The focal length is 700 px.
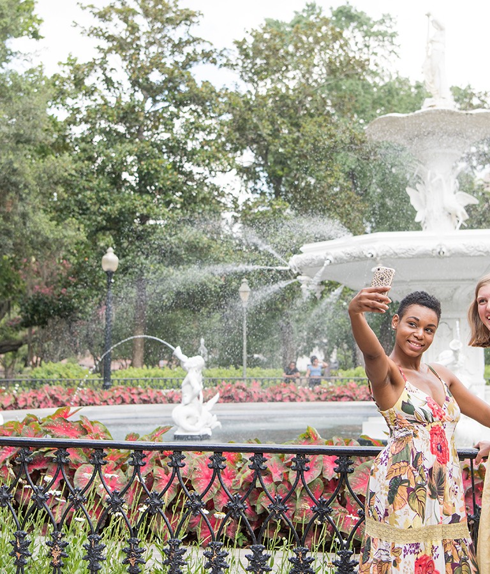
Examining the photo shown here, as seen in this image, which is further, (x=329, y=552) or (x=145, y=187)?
(x=145, y=187)

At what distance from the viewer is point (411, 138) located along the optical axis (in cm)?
1036

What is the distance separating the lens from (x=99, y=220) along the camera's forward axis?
23578 millimetres

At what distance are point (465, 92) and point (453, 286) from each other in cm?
2202

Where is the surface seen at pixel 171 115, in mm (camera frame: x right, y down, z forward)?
(-2614, -6130, 25109)

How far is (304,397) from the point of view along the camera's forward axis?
14117 millimetres

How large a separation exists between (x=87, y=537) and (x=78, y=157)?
22.3m

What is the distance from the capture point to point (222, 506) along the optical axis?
367 centimetres

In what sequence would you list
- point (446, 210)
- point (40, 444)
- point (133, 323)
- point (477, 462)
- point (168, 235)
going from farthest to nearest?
point (133, 323), point (168, 235), point (446, 210), point (40, 444), point (477, 462)

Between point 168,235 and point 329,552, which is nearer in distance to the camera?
point 329,552

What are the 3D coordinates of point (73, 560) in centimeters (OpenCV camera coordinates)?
(-77, 123, 315)

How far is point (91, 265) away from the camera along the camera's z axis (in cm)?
2456

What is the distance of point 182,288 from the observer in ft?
81.8

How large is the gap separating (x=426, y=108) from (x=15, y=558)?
8.63 metres

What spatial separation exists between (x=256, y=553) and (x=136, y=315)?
23.2 m

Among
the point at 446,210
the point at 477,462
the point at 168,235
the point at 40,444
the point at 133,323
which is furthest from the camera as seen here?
the point at 133,323

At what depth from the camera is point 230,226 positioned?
82.7ft

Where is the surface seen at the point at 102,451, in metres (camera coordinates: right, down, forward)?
(-0.62, 0.72, 3.05)

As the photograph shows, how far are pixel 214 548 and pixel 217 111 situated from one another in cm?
2317

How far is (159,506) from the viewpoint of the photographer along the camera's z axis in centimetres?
293

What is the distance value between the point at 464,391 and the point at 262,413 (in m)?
10.1

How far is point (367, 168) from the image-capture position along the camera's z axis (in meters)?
27.9
